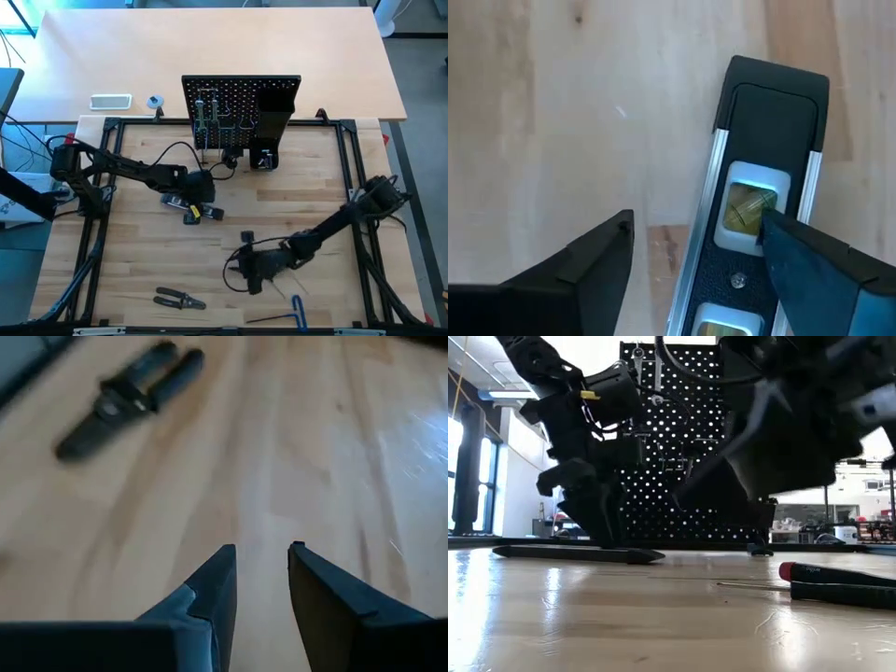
- Is the surface at x=14, y=358 out past 100 mm from the camera? Yes or no?
- yes
- Between the black-handled pliers at x=132, y=394 and the surface at x=360, y=469, how far is it? A rough figure will do.
- 180 mm
- What distance is the surface at x=204, y=382 from the camera at? A rough figure will do.
- 265 mm
- Measure the straight-line distance from the surface at x=14, y=358 to the surface at x=390, y=591. A rough figure will do.
- 325 mm
- Depth reading at the black-handled pliers at x=132, y=394? A rough figure will do.
- 227 mm
- Need depth of the surface at x=124, y=379 from the camera. A rough figure will do.
- 235 mm
- From this vantage point, how far off is the surface at x=360, y=469? A rough figure will do.
- 222 mm
